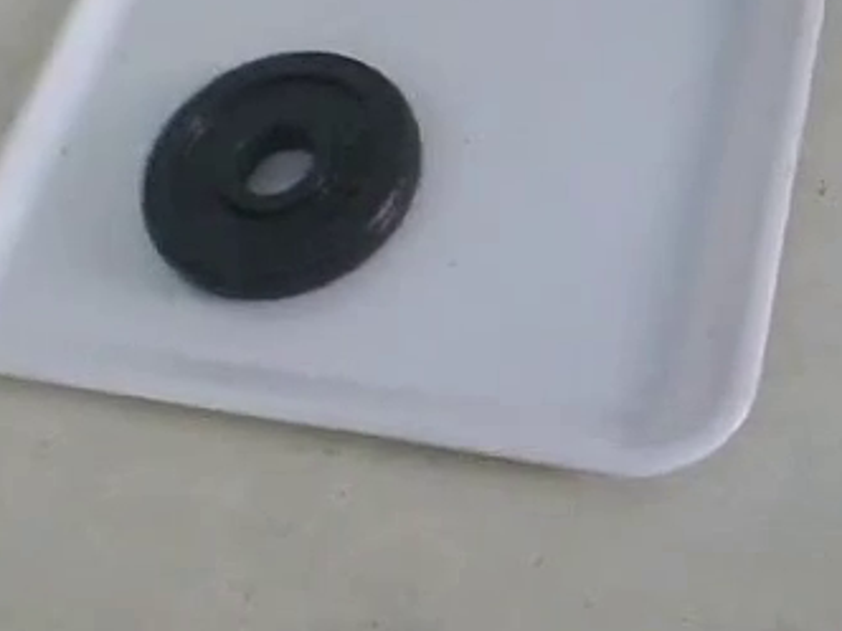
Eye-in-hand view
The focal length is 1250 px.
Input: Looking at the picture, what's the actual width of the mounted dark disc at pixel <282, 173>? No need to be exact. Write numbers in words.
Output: nine centimetres
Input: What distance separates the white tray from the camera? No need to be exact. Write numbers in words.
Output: thirty-nine centimetres
